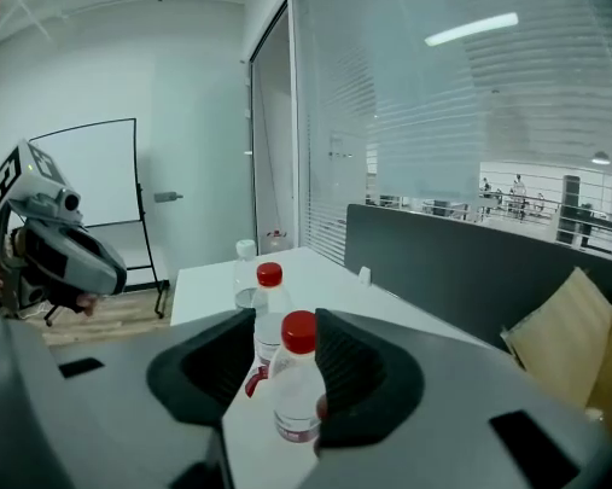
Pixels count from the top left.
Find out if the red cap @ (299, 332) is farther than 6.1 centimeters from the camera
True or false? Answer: true
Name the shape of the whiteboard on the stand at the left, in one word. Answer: Rectangular
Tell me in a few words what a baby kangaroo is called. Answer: A joey
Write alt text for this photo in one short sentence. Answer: A gripper closes around a red-capped bottle at a white table in a bright office with glass walls.
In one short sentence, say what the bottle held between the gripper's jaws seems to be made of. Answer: It seems to be made of clear plastic.
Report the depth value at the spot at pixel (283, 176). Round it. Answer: It's roughly 205 centimeters from the lens.
